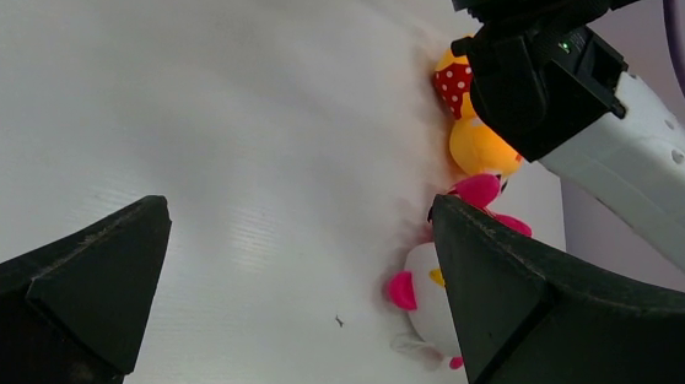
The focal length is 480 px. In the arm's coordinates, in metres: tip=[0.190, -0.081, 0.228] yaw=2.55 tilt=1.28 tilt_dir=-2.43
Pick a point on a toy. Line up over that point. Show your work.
Toy: at (417, 287)
Going straight down, the gripper lands at: (84, 252)
Error right in the image ≈ 0.308 m
Error up in the image ≈ -0.019 m
Image right, in the arm's axes = (cos(yaw), sin(yaw)) = (cos(2.55), sin(2.55)) = (-0.830, 0.558)
Image up, in the arm's axes = (-sin(yaw), cos(yaw)) = (-0.558, -0.830)
Move = error right × image right + error up × image up = 0.308 × (-0.830, 0.558) + (-0.019) × (-0.558, -0.830) = (-0.245, 0.188) m
New position = tip + move = (0.190, -0.081) + (-0.245, 0.188) = (-0.055, 0.107) m
Distance to move = √((-0.245)² + 0.188²) = 0.309 m
Lined up before moving (within 0.02 m)? 0.309 ≥ 0.02, so no
